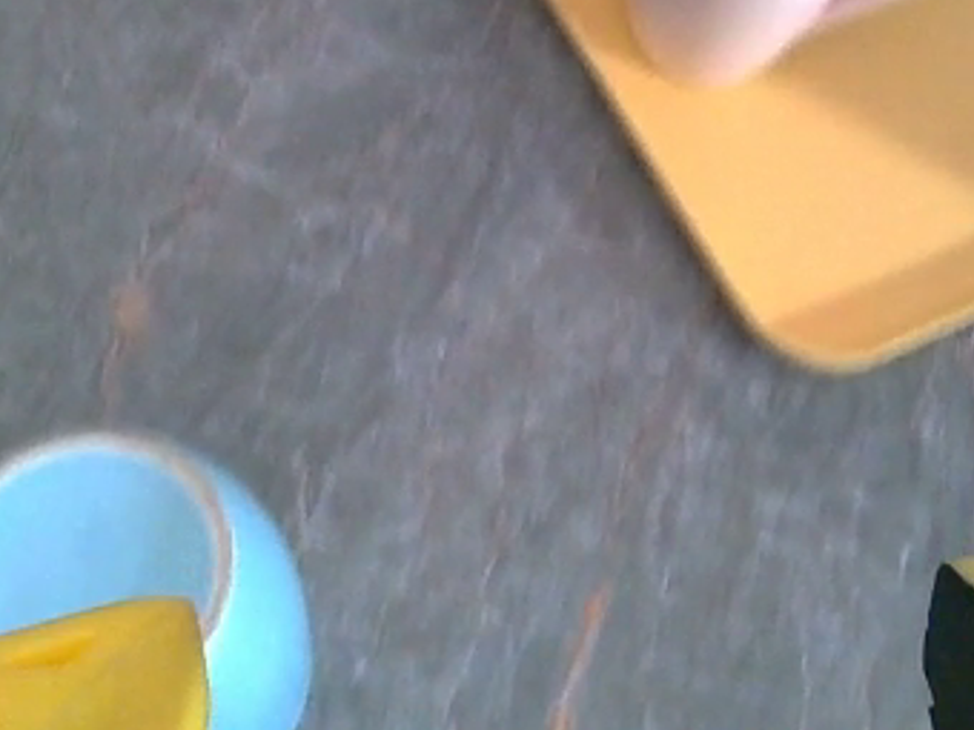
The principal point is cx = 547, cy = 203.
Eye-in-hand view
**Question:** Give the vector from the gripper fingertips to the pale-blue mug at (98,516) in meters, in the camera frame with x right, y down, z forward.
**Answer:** -0.090, 0.027, 0.127

